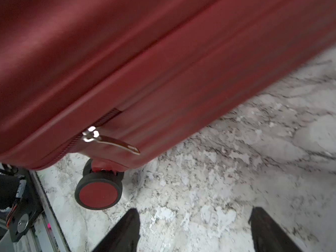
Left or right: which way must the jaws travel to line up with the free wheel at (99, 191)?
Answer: left
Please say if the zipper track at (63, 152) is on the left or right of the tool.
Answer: left
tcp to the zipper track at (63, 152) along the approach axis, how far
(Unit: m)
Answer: 0.036 m
